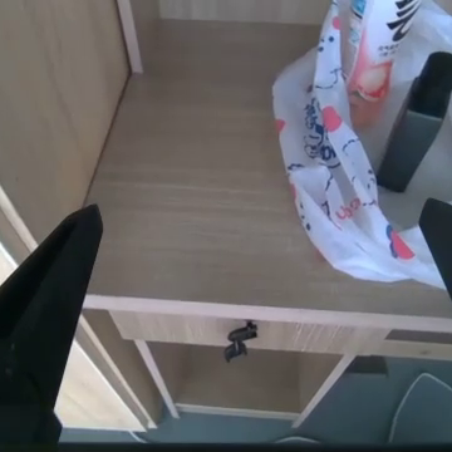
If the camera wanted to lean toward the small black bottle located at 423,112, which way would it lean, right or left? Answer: right
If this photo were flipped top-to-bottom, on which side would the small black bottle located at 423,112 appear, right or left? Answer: right
